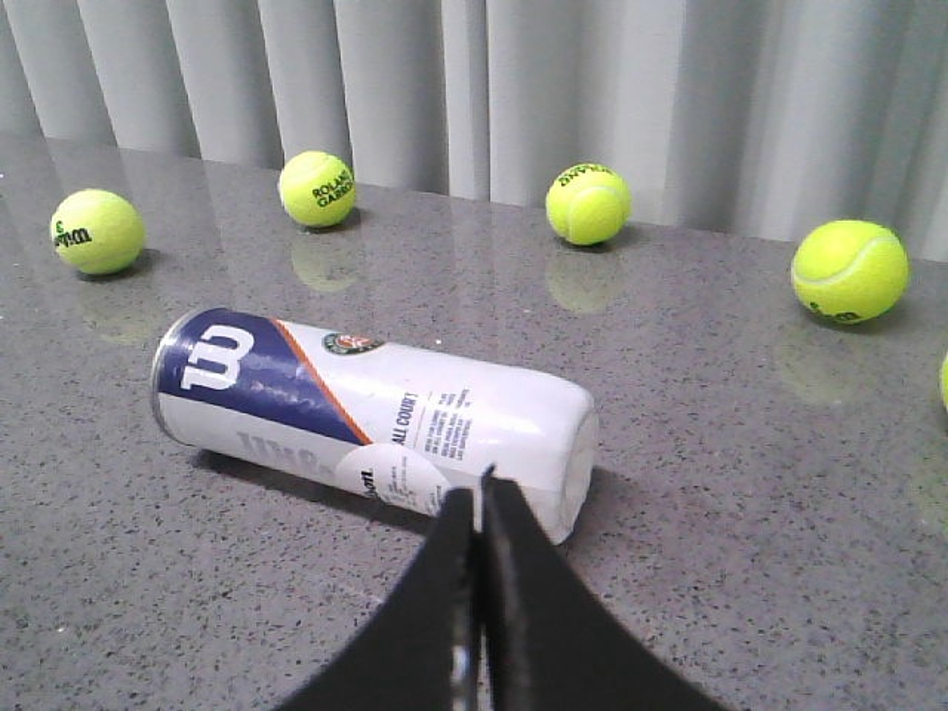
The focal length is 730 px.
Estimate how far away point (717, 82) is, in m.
0.595
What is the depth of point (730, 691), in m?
0.266
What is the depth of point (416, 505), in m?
0.310
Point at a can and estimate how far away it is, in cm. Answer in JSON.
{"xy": [374, 418], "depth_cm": 31.1}
